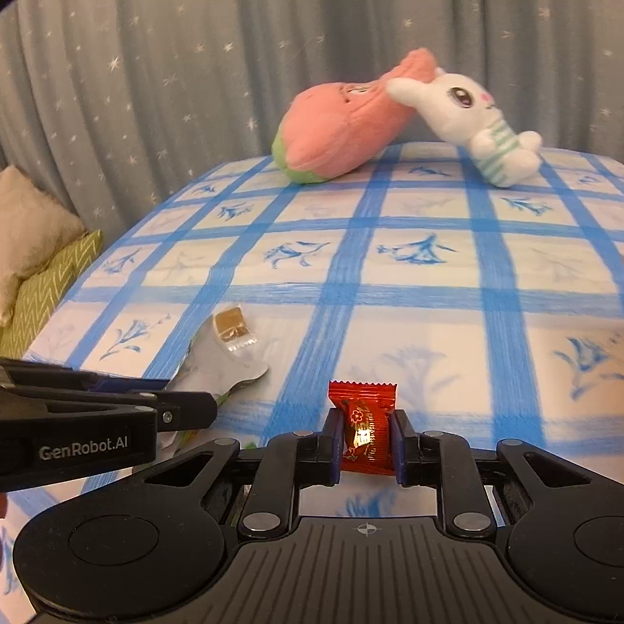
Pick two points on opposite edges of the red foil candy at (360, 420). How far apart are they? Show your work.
Actual size ≈ 3.5 cm
Edge pixels: (359, 473), (362, 383)
Apparent size = √((362 - 359)² + (473 - 383)²) = 90 px
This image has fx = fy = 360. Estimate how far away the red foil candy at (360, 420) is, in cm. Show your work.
Distance from the camera = focal length × actual size / apparent size = 360 × 3.5 / 90 = 14.0 cm
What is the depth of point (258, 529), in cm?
5.4
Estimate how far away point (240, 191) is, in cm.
46.4
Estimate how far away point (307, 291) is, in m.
0.268
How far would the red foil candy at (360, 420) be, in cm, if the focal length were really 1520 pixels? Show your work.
Distance from the camera = focal length × actual size / apparent size = 1520 × 3.5 / 90 = 59.1 cm
